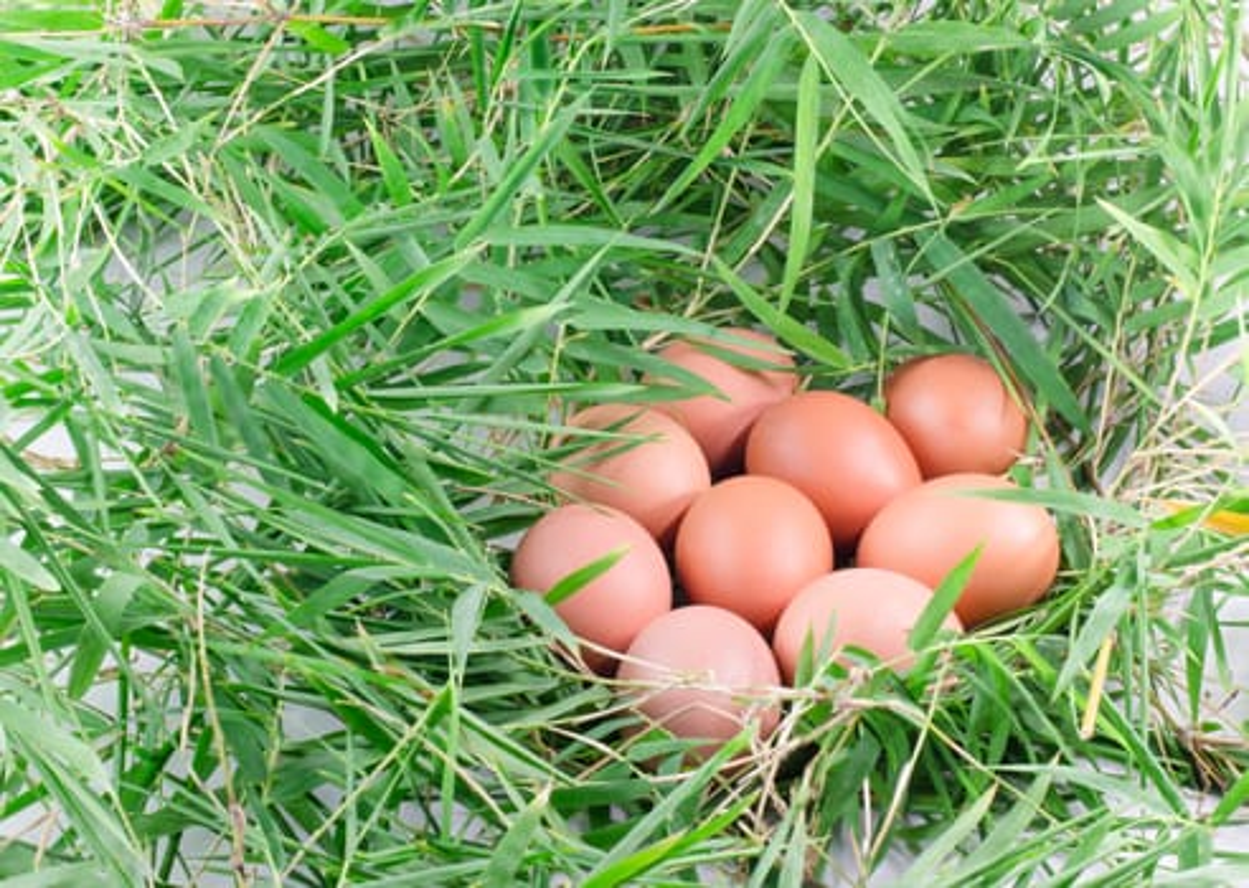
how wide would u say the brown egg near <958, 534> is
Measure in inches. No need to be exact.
About 2 inches, judging by the image.
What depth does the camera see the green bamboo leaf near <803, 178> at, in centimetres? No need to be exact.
It's roughly 98 centimetres from the lens.
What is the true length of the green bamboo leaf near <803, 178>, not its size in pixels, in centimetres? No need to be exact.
Probably 7 centimetres.
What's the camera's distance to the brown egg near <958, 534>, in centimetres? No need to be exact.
That's 101 centimetres.
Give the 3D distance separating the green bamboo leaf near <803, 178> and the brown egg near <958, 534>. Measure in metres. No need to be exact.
The distance is about 0.12 metres.
